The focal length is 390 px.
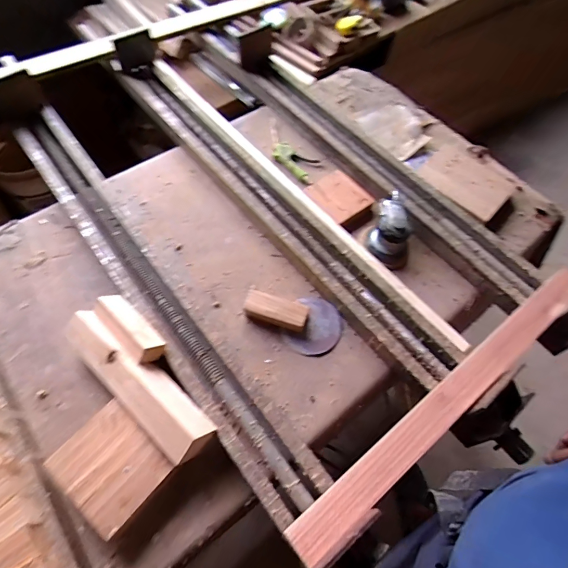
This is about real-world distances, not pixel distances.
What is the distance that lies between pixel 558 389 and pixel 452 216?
1.218 meters

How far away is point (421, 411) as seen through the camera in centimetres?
61.9

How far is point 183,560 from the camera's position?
23.36 inches

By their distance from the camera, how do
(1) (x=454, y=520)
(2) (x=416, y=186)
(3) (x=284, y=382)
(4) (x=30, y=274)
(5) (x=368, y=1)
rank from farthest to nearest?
(5) (x=368, y=1)
(2) (x=416, y=186)
(4) (x=30, y=274)
(3) (x=284, y=382)
(1) (x=454, y=520)

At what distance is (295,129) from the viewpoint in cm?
106.4

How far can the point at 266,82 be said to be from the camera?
45.35 inches

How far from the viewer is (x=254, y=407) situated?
66.9 cm

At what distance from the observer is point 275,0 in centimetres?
164.2

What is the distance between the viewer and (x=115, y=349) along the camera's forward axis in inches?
26.70

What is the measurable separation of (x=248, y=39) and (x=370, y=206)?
71.3 cm

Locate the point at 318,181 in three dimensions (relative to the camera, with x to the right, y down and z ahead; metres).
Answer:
(0.085, -0.254, 0.963)

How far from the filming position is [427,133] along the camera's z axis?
3.632 ft

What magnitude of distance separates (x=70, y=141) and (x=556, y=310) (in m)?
1.143

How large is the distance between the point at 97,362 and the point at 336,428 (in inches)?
17.20

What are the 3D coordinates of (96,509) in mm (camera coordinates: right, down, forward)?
(-275, 331, 569)

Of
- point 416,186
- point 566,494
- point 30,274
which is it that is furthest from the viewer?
point 416,186

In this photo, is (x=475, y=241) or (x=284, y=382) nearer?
(x=284, y=382)

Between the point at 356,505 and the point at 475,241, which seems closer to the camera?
the point at 356,505

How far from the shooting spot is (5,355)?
725mm

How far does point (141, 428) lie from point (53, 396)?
0.662 feet

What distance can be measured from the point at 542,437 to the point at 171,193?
1732 mm

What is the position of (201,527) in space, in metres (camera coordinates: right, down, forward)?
(-0.129, 0.380, 0.606)
